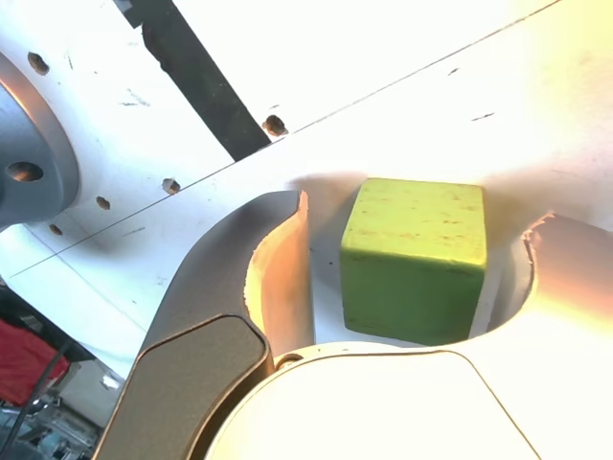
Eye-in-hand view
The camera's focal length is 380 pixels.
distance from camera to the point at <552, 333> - 6.3 centimetres
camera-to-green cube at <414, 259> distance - 10.3 centimetres
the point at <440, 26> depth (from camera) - 10.1 centimetres
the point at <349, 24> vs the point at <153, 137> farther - the point at <153, 137>
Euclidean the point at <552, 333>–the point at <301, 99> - 9.8 centimetres
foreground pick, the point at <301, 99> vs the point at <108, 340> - the point at <301, 99>
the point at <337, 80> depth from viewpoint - 11.8 centimetres
